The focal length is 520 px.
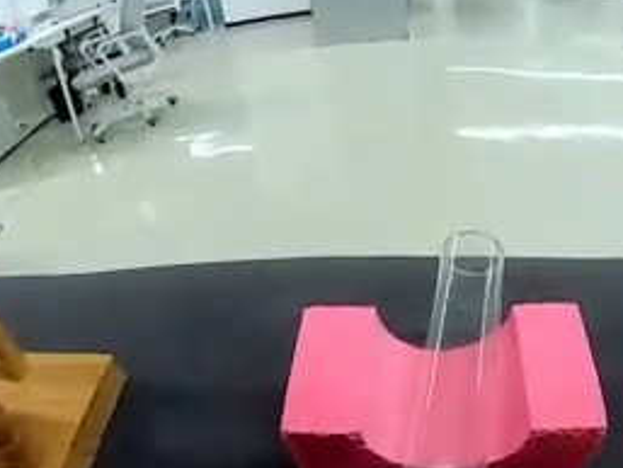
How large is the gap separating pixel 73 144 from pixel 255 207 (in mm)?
1804

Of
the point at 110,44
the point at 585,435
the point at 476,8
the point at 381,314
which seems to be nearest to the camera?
the point at 585,435

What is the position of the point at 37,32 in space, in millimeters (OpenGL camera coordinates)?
(-2141, 1591, -3311)

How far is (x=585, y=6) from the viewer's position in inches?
157.77

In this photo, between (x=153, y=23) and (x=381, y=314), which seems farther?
(x=153, y=23)

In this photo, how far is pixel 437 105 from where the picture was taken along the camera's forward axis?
2425 mm

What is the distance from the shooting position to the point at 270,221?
70.85 inches

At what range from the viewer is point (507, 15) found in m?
3.765

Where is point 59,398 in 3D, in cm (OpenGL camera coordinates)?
(-9.8, -5.6, -17.1)

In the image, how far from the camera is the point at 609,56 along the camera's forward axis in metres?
2.848

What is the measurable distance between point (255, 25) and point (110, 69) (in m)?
2.299

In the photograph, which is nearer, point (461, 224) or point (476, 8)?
point (461, 224)

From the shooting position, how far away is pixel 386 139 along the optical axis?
2187mm

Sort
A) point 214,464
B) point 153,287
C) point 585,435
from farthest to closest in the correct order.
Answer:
1. point 153,287
2. point 214,464
3. point 585,435

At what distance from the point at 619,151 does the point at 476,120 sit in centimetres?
66.6

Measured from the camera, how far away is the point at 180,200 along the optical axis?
2052 millimetres

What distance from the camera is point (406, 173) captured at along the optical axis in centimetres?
192.7

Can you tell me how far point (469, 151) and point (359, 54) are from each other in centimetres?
163.3

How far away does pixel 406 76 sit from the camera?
111.69 inches

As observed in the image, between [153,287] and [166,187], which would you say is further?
[166,187]

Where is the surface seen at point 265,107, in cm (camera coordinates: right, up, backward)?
(-26.7, 69.1, -275.6)

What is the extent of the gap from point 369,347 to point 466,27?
395.4 centimetres

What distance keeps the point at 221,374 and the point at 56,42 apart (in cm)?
341.0
